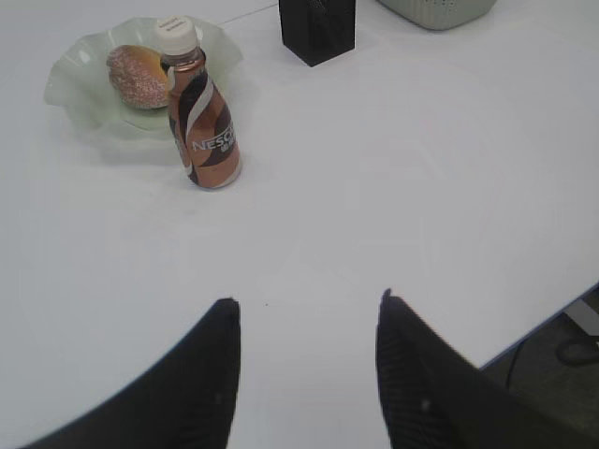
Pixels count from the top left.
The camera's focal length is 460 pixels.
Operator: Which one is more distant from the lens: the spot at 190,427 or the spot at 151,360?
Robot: spot at 151,360
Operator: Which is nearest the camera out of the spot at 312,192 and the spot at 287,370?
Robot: spot at 287,370
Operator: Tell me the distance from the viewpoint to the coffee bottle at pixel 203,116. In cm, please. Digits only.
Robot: 40.6
